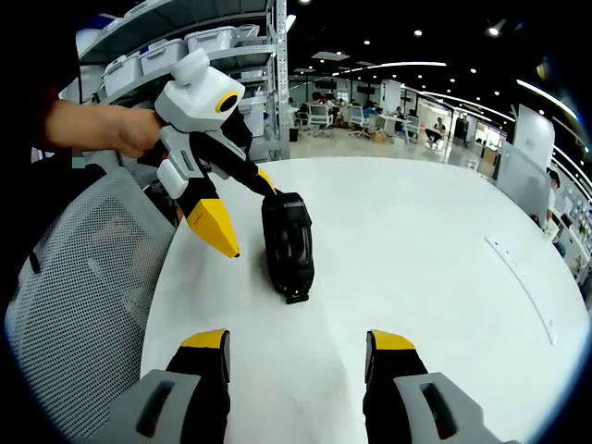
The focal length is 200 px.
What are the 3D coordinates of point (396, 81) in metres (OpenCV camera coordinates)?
(2.854, -4.510, 3.896)

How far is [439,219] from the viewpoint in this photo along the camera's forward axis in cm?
30.7

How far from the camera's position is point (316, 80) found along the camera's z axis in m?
4.315

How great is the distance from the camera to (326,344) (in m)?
0.158

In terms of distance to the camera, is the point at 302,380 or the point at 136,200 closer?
the point at 302,380

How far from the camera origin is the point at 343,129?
450.8cm

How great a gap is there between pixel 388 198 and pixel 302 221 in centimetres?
25.9

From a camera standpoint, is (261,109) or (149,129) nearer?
(149,129)

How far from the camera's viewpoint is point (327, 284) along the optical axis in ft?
0.690

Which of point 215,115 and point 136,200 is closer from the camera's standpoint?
point 215,115

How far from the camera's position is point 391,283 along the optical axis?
0.207m

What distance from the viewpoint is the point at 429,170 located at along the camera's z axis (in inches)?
20.73

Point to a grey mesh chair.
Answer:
(82, 277)

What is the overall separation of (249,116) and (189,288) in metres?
1.055

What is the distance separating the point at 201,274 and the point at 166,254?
0.356 ft

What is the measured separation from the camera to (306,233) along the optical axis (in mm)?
183

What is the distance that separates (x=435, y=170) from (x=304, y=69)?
226.22 inches

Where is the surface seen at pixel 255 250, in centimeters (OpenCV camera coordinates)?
(-5.8, 2.0, 25.6)
